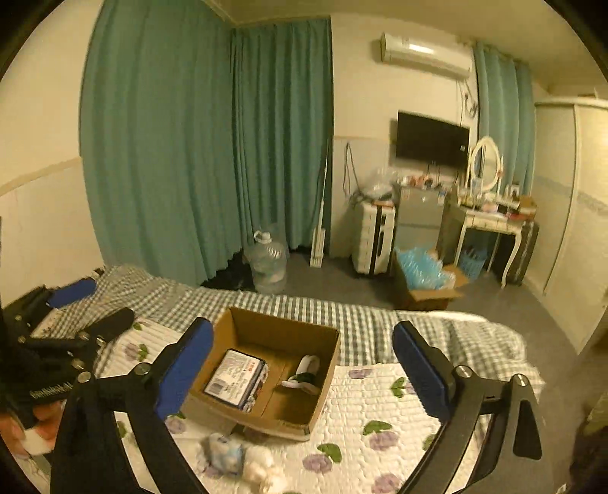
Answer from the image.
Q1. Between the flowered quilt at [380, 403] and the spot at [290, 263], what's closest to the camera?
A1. The flowered quilt at [380, 403], it seems.

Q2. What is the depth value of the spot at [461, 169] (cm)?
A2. Somewhere near 169 centimetres.

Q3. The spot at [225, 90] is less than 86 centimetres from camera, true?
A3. Nope

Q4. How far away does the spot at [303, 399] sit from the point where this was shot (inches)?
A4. 14 inches, roughly.

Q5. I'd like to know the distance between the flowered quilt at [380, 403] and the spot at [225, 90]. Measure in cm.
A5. approx 227 centimetres

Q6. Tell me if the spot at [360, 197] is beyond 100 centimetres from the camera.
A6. Yep

